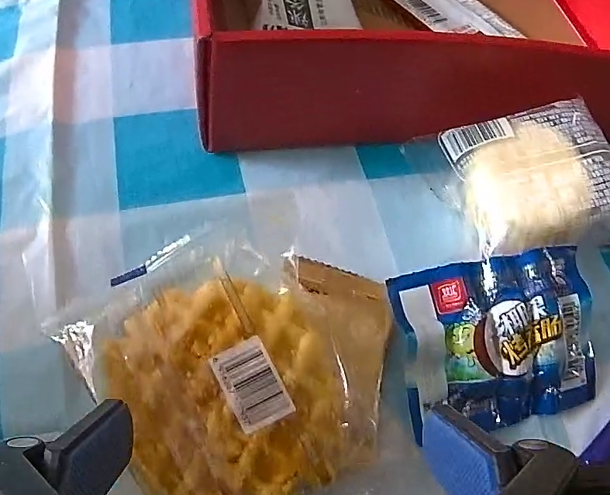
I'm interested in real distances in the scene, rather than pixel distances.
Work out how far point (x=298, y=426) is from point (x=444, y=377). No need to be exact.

Around 3 inches.

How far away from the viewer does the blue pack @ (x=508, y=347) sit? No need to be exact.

Around 9 inches.

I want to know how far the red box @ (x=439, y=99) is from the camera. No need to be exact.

Around 10 inches.

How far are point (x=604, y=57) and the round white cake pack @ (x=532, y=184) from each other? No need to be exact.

Around 3 inches.

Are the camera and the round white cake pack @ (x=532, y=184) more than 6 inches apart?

Yep.

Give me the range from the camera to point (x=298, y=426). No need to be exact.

Around 7 inches.

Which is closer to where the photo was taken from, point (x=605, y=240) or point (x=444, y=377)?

Point (x=444, y=377).

